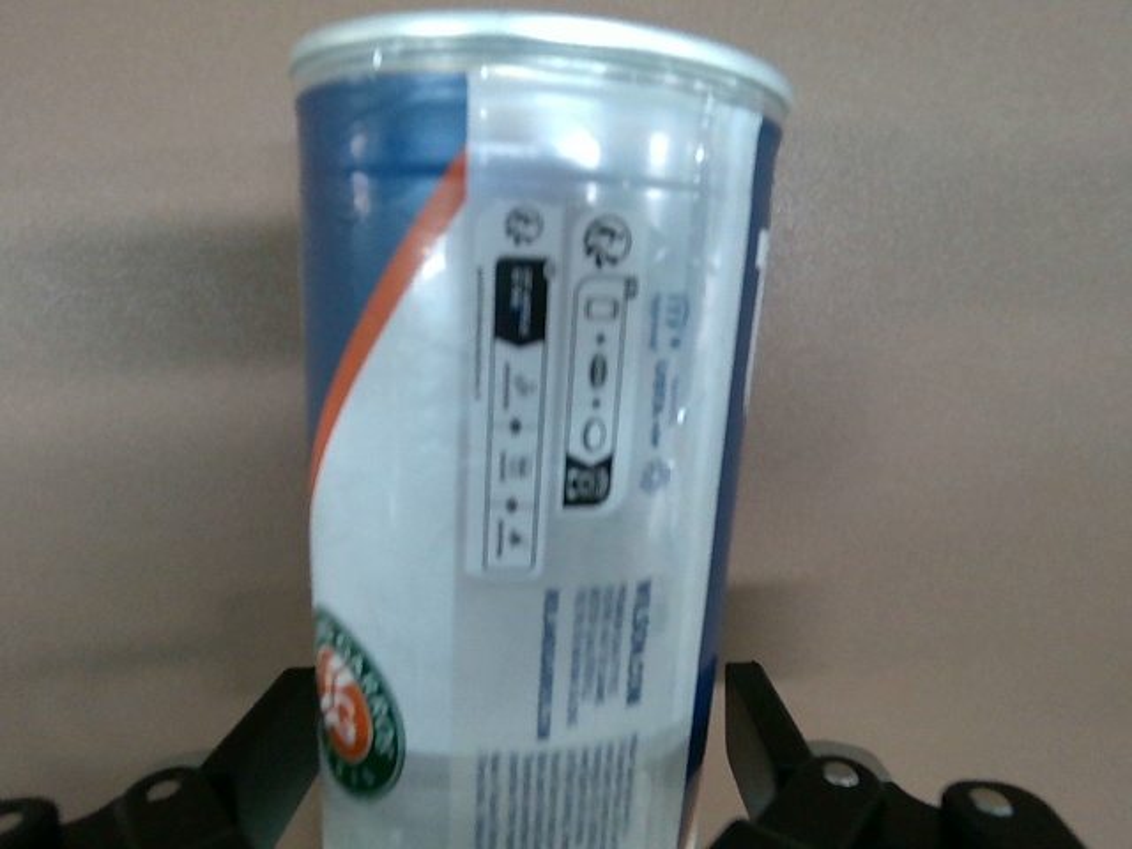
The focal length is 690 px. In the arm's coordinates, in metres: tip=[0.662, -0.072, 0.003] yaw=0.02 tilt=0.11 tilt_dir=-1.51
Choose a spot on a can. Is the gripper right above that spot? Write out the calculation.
Can: pixel (536, 190)
Spot straight below the gripper: (525, 676)
Offset right in the image ≈ 0.006 m
Offset up in the image ≈ 0.105 m
Image right, in the arm's axes = (cos(yaw), sin(yaw)) = (cos(0.02), sin(0.02)) = (1.000, 0.020)
Image up, in the arm's axes = (-sin(yaw), cos(yaw)) = (-0.020, 1.000)
Move = offset right × image right + offset up × image up = 0.006 × (1.000, 0.020) + 0.105 × (-0.020, 1.000) = (0.004, 0.105) m
Target = tip + move = (0.662, -0.072) + (0.004, 0.105) = (0.666, 0.033) m
Distance to move = √(0.004² + 0.105²) = 0.105 m
Lined up (within 0.02 m)? 0.105 ≥ 0.02, so no
